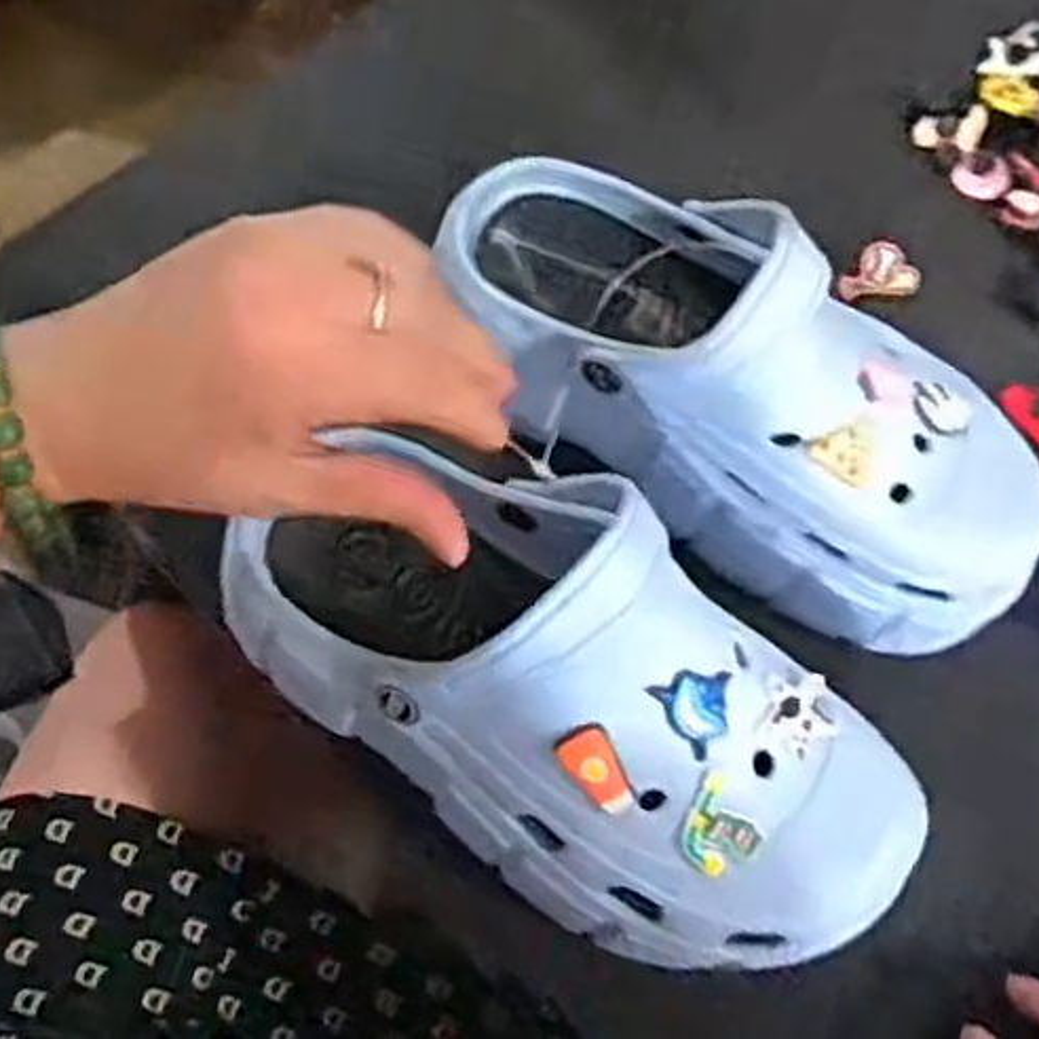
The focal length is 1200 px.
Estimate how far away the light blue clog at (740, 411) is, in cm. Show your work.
Endpoints: (466, 186), (1029, 588)
Actual span ≈ 24.7 cm
Apparent span = sqrt((1029 - 466)^2 + (588 - 186)^2) = 692 px
Depth = focal length * actual span / apparent span = 1200 * 24.7 / 692 = 42.8 cm
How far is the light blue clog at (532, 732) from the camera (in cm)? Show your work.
Endpoints: (320, 433), (887, 913)
Actual span ≈ 23.3 cm
Apparent span = sqrt((887 - 320)^2 + (913 - 433)^2) = 743 px
Depth = focal length * actual span / apparent span = 1200 * 23.3 / 743 = 37.6 cm
